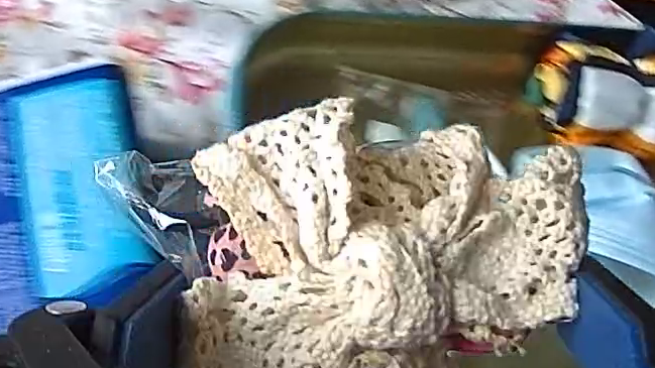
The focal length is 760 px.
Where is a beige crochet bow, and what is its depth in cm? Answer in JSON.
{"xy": [380, 249], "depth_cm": 12.3}
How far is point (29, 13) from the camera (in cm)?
33.0
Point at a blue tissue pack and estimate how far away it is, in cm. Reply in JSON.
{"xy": [5, 222], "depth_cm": 21.3}
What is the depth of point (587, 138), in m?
0.328
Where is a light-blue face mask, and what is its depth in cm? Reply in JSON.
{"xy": [628, 213], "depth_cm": 26.9}
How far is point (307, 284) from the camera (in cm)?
12.3
